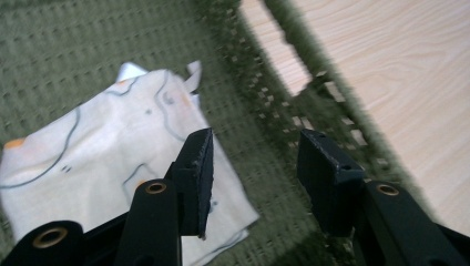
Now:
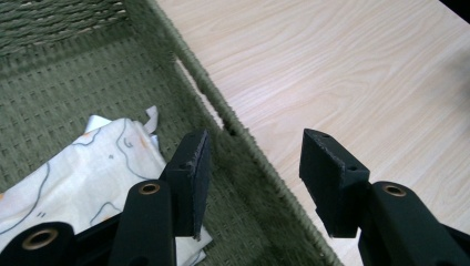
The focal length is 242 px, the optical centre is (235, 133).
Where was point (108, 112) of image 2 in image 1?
[142, 62]
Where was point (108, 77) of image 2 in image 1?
[143, 22]
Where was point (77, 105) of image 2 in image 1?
[106, 51]
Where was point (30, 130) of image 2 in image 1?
[51, 71]
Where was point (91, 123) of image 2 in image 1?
[124, 72]
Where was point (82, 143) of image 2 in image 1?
[116, 92]
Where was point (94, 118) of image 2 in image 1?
[128, 66]
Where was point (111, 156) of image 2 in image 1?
[148, 111]
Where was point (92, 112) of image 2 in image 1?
[124, 60]
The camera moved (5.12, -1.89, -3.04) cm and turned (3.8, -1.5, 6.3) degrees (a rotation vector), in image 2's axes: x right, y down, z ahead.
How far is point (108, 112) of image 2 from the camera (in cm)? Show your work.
Same point in image 1: (142, 62)
Lens distortion: small
With the camera's turn undone = (142, 62) rotated by (-3.8, 1.5, -6.3) degrees = (144, 90)
Disparity in x = 144 − 108 = 36 px
Pixels from centre = 144 − 235 = -91 px
Depth = (focal length × move right − pixels from centre × move ahead) / disparity = (242 × 5.12 − (-91) × (-3.04)) / 36 = (1239.04 − 276.64) / 36 = 962.4 / 36 = 26.7 cm
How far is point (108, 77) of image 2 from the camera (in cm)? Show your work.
Same point in image 1: (143, 22)
Lens distortion: small
With the camera's turn undone = (143, 22) rotated by (-3.8, 1.5, -6.3) degrees = (142, 52)
Disparity in x = 142 − 108 = 34 px
Pixels from centre = 142 − 235 = -93 px
Depth = (focal length × move right − pixels from centre × move ahead) / disparity = (242 × 5.12 − (-93) × (-3.04)) / 34 = (1239.04 − 282.72) / 34 = 956.32 / 34 = 28.1 cm
